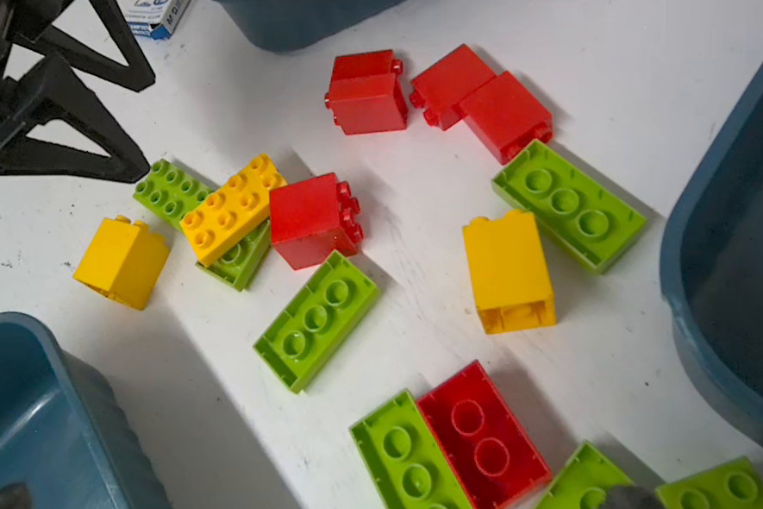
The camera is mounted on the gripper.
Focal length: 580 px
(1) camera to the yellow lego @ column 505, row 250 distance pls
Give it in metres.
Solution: about 0.253 m
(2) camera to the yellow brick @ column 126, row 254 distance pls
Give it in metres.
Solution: about 0.336 m
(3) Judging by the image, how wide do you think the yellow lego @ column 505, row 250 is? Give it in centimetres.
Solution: about 3.1 cm
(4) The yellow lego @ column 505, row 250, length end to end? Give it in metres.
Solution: about 0.047 m
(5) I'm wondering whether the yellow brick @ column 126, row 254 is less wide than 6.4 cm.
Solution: yep
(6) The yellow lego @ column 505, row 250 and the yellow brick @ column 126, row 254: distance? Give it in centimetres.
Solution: about 21.0 cm
